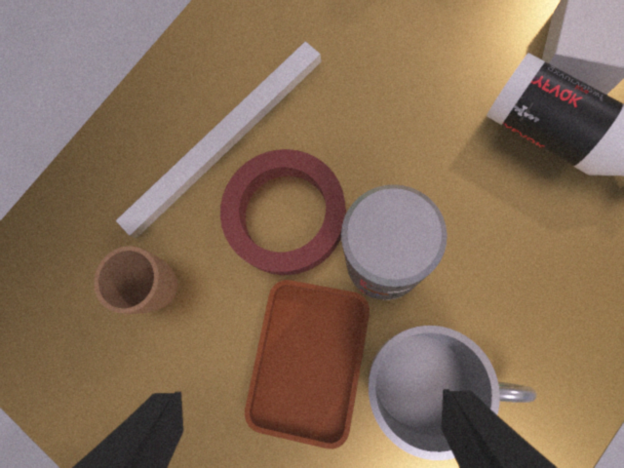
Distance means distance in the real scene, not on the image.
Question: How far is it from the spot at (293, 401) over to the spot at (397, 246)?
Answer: ~179 mm

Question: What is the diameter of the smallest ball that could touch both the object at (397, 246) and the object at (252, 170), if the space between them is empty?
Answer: ~10 mm

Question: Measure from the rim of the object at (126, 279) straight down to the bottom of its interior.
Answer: ~48 mm

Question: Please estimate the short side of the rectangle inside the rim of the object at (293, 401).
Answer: ~78 mm

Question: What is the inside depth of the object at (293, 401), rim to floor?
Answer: ~11 mm

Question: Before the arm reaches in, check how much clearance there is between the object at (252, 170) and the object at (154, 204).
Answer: ~32 mm

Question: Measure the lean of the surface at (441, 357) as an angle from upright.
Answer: ~90°

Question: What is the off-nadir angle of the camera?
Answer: ~13°

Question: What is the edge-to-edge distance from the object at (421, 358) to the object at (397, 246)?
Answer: ~26 mm

